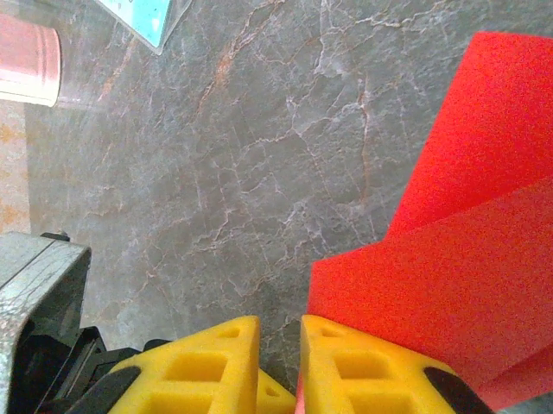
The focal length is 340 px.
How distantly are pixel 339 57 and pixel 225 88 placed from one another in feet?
0.222

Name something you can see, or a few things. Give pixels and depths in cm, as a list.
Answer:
- cup (26,65): 35.9 cm

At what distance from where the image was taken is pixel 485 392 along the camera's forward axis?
0.267 feet

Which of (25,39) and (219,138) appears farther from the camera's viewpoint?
(25,39)

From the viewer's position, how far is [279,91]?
14.1 cm

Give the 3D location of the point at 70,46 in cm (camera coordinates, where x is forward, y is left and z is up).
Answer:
(35.1, 22.0, 16.6)

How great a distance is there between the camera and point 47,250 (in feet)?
0.311

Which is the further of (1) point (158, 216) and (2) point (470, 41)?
(1) point (158, 216)

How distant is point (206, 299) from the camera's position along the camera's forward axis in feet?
0.610

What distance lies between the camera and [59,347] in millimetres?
113

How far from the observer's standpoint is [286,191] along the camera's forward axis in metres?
0.141

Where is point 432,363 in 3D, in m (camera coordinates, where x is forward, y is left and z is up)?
(0.065, -0.030, -0.031)

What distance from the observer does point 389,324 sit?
0.076 metres

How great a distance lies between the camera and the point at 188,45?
189 millimetres

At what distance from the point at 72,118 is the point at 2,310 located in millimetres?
343

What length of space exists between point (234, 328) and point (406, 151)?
2.84 inches

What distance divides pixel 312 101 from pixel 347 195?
0.039 meters

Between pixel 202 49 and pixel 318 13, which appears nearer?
pixel 318 13
